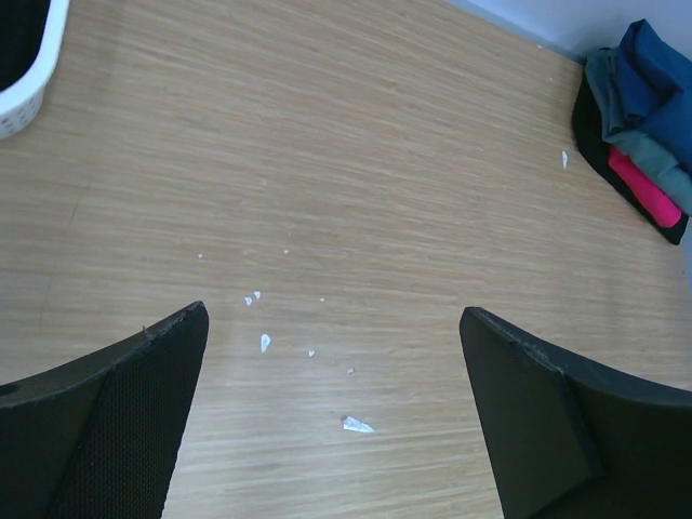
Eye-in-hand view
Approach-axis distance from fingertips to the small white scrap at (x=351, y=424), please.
6 cm.
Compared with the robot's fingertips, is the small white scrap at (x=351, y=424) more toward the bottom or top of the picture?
Bottom.
